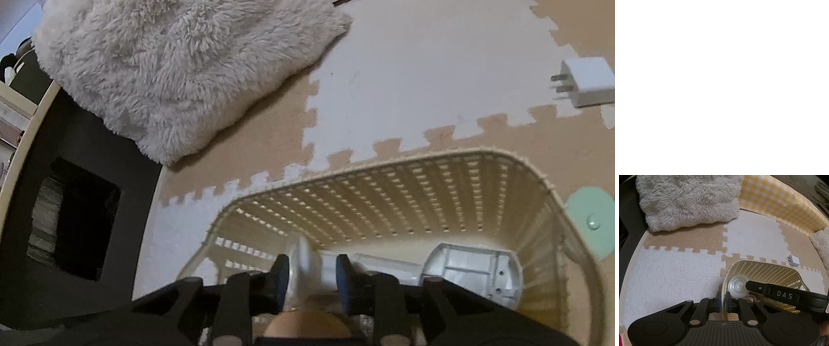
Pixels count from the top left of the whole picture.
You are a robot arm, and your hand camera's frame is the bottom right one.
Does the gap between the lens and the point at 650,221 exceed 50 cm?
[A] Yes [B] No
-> B
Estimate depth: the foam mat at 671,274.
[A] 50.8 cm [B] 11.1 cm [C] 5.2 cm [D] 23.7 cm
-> D
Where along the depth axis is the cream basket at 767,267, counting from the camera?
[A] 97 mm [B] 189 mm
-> B
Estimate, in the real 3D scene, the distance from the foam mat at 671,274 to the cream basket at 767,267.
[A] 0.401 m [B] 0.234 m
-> B
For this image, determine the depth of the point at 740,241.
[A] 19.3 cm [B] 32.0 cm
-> B
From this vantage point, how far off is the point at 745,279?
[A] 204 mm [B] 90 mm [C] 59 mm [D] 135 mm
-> A
